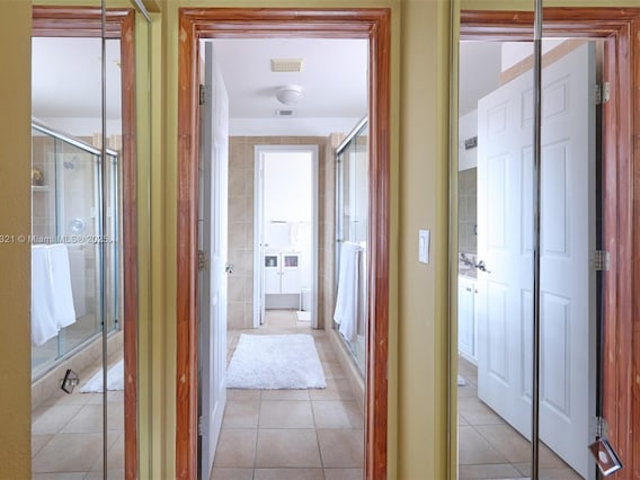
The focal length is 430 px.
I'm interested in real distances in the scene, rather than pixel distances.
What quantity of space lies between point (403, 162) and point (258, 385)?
2.36 metres

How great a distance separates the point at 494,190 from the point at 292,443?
6.77ft

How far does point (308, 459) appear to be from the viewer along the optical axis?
2.36 m

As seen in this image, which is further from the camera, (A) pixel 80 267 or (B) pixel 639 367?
(A) pixel 80 267

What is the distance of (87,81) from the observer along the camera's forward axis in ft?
4.16

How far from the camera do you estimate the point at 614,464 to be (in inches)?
22.8

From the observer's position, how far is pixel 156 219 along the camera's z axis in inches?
69.5

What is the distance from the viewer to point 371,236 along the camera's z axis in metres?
1.85

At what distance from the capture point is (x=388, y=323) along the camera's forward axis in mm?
1818

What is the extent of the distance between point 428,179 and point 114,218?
109cm

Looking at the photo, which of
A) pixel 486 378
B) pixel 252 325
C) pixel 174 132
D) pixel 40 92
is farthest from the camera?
pixel 252 325

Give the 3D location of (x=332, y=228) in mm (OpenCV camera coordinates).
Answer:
(153, -138, 5046)

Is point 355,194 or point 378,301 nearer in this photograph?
point 378,301

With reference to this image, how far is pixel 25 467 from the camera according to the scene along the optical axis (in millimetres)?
786

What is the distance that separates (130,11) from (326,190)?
12.3 feet

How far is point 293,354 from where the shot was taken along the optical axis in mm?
4226

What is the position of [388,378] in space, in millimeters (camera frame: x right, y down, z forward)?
(288, 582, 1810)

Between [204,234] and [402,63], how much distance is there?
3.74 ft

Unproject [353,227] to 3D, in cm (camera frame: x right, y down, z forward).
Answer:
(30, -12, 389)

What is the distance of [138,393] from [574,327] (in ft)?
5.14

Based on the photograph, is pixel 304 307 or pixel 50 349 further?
pixel 304 307

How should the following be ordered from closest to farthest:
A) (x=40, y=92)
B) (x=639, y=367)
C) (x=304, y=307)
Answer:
(x=639, y=367), (x=40, y=92), (x=304, y=307)

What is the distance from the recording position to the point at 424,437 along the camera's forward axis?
1.49 metres
